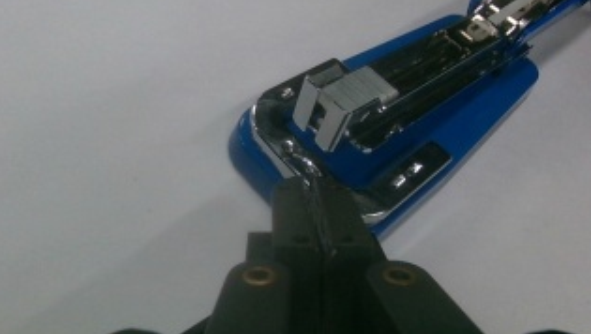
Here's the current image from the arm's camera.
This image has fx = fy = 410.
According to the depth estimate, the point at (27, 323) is 8.9 centimetres from the camera.
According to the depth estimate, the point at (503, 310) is 12.1 centimetres from the camera.
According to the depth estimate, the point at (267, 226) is 11.9 centimetres from the camera.
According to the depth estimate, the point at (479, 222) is 13.8 centimetres from the camera.
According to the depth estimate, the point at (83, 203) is 10.9 centimetres from the camera.
